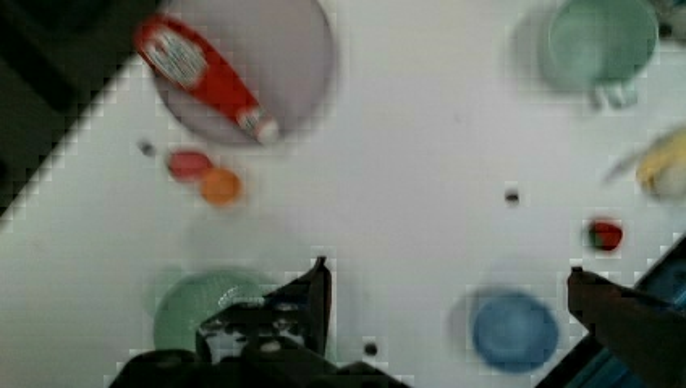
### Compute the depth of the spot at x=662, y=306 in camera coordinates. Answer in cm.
About 13.0 cm.

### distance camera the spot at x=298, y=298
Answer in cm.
Somewhere near 12.7 cm.

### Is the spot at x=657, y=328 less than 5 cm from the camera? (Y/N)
N

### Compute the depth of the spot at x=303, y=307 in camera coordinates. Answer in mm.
The camera is 121 mm from the spot at x=303, y=307.

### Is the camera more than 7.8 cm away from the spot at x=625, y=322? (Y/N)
Y

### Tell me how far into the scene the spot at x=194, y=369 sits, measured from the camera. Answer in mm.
Somewhere near 92 mm.

